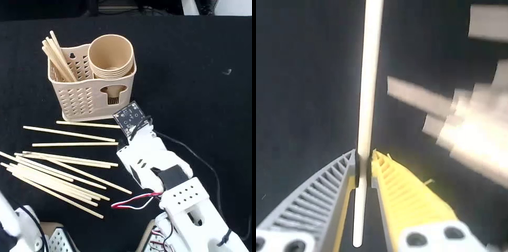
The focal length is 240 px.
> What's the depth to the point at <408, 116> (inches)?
About 8.9 inches
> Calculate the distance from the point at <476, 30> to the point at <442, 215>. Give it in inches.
About 6.7 inches
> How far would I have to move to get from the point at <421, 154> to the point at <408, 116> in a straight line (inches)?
About 1.6 inches
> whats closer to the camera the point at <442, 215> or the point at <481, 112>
The point at <442, 215>
